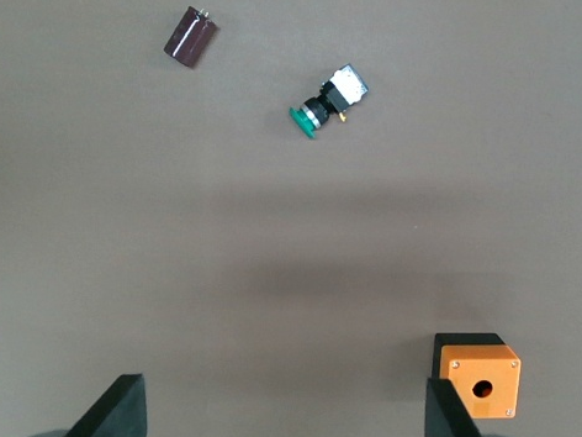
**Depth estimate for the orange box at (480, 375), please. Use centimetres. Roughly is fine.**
50 cm

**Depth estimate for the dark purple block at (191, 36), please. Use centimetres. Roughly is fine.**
47 cm

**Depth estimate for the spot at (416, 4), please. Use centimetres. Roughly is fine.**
48 cm

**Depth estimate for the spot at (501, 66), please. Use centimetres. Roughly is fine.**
48 cm

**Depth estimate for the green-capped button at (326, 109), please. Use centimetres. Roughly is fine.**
48 cm

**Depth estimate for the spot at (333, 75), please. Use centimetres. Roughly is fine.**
48 cm

